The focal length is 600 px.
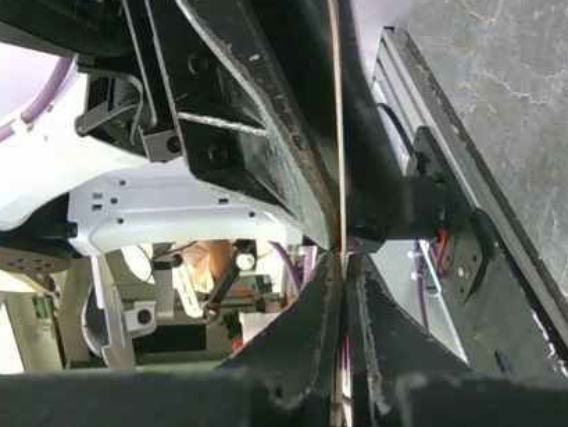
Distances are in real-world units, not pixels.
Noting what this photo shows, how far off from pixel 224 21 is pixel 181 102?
43 mm

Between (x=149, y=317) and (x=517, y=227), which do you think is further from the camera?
(x=149, y=317)

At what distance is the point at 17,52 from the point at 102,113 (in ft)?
1.549

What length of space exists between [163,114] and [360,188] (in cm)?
8.9

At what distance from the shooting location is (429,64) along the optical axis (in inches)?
24.74

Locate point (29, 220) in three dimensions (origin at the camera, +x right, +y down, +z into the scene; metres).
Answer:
(-0.200, 0.005, 0.503)

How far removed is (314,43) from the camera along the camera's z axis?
0.538 feet

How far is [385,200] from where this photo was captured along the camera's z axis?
15.1cm

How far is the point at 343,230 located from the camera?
14.6cm

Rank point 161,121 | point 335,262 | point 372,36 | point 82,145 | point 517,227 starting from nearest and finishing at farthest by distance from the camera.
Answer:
point 335,262 < point 161,121 < point 82,145 < point 517,227 < point 372,36

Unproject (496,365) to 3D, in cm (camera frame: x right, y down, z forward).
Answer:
(17.3, 12.3, 47.3)

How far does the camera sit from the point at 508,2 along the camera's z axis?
17.84 inches

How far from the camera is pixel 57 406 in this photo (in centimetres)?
3.5

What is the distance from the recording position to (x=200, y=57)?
190 millimetres

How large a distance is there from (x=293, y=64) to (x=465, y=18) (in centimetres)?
42.7

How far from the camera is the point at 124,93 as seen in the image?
0.320m

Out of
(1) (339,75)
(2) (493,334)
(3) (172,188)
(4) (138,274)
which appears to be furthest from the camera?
(4) (138,274)

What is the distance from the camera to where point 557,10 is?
0.387 meters

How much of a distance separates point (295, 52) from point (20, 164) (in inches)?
11.85

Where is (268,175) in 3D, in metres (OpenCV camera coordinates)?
(-0.004, -0.011, 0.176)

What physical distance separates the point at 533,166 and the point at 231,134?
0.301m

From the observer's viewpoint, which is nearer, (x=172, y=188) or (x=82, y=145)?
(x=82, y=145)

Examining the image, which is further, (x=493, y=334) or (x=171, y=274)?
(x=171, y=274)
